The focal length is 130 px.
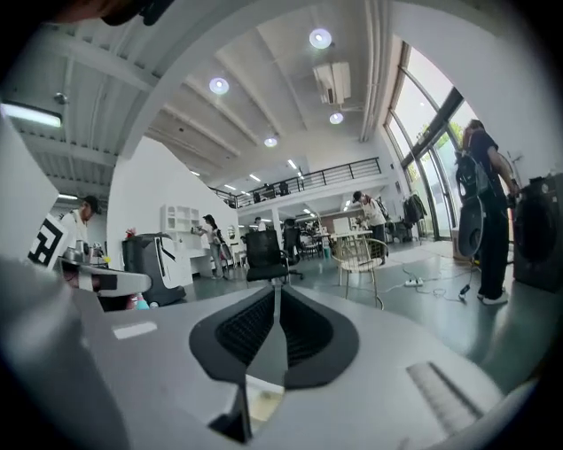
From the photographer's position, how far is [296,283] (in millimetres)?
2161

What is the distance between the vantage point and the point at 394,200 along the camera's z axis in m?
4.160

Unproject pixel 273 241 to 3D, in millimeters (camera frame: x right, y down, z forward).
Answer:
(-115, 237, 1925)

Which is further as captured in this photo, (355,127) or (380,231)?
(355,127)

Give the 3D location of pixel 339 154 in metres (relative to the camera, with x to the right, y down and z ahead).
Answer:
(2.521, -3.048, 5.179)

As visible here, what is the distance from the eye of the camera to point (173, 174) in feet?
9.133

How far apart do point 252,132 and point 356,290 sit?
6986mm

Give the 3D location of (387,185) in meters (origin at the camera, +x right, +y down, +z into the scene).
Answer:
(4.183, -1.515, 4.373)

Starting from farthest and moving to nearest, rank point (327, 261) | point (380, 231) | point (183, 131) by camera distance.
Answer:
point (183, 131) → point (327, 261) → point (380, 231)

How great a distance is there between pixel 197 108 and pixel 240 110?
170.8 centimetres

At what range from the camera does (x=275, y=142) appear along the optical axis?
4.865 metres

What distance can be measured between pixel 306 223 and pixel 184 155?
278.35 inches

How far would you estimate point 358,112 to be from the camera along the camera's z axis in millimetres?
4114

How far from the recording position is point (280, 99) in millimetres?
3923

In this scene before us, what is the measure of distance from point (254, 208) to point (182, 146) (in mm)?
4676

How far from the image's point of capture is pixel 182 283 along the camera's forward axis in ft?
7.246

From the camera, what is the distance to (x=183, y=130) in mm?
4134

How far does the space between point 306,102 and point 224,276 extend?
6425 mm

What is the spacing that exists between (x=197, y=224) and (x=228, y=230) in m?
1.290

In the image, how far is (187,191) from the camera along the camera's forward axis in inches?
125.07

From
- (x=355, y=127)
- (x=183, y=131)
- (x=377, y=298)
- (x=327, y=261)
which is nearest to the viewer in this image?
(x=377, y=298)

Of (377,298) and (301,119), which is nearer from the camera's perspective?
(377,298)

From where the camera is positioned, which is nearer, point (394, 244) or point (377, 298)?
point (377, 298)
